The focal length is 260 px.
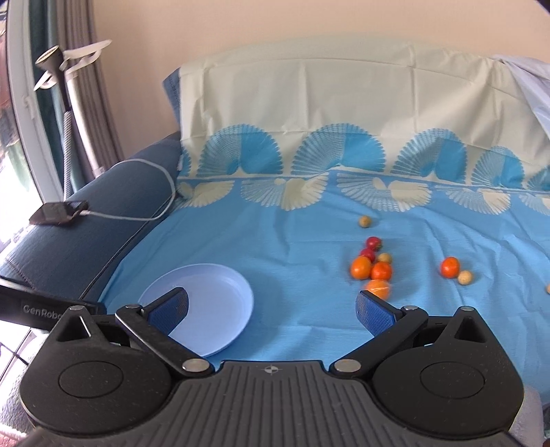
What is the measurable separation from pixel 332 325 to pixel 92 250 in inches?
17.98

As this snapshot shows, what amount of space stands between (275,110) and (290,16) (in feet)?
1.140

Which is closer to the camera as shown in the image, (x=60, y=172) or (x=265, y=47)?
(x=265, y=47)

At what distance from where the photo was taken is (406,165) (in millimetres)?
616

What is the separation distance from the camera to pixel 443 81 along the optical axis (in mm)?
532

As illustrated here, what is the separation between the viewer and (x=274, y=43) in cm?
60.5

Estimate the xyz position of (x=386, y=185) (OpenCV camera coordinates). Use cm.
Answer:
(30.9, -12.4, 64.6)

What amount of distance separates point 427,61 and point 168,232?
86.2cm

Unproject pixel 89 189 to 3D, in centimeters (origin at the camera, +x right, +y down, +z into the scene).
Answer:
(-43.1, -9.6, 49.2)

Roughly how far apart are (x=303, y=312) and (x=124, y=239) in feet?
1.364

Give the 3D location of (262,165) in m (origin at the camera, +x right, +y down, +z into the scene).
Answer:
(-0.030, -0.191, 0.744)

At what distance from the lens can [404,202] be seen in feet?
1.906

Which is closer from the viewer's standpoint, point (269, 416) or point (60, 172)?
point (269, 416)

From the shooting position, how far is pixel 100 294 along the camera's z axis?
421 millimetres

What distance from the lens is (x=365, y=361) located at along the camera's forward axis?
0.194ft

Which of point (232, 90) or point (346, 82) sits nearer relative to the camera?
point (346, 82)

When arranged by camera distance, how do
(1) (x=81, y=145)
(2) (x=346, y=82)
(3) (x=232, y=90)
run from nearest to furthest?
(2) (x=346, y=82), (3) (x=232, y=90), (1) (x=81, y=145)

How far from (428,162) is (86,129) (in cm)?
114.9

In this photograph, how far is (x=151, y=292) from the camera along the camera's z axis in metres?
0.403

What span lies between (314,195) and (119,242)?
486mm

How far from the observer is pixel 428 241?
0.461m

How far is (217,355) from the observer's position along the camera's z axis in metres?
0.318

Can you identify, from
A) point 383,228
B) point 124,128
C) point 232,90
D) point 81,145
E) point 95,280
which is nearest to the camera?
point 95,280
